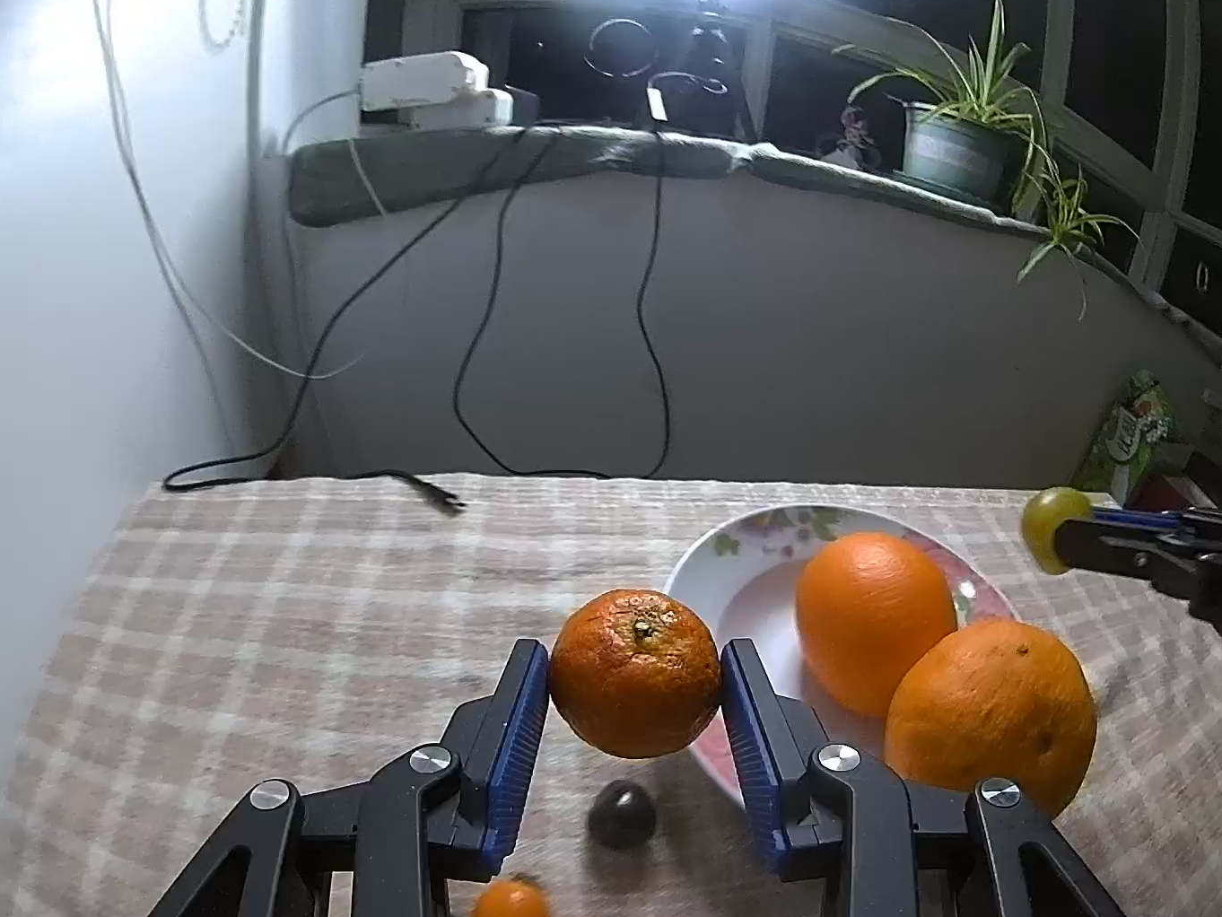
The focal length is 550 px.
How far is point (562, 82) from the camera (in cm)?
95.0
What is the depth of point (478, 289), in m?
0.479
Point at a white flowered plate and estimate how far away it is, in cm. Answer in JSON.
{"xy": [737, 573], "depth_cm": 24.1}
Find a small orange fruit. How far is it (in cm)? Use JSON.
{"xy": [632, 659], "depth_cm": 11.0}
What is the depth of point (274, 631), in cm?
21.2
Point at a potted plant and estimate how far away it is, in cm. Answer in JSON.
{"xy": [971, 140], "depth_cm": 44.6}
